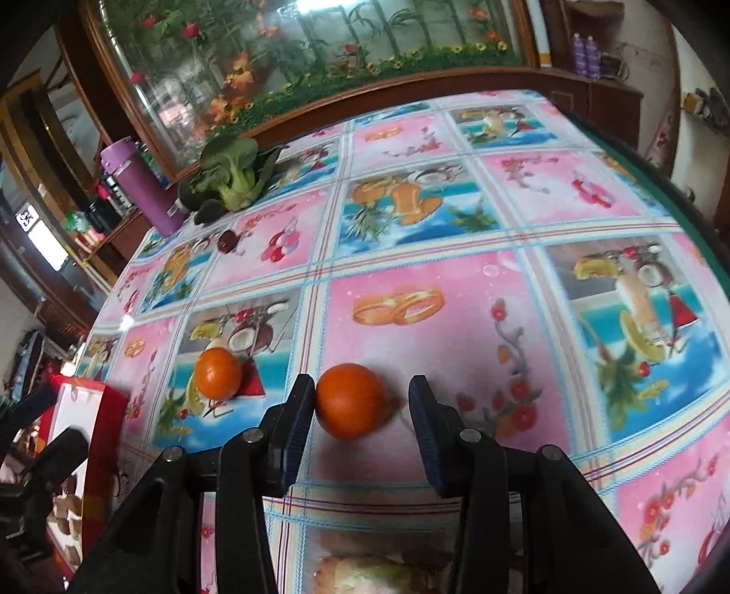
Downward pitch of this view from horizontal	47°
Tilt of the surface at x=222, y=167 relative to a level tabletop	61°
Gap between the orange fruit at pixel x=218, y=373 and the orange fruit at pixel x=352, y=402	6.6 cm
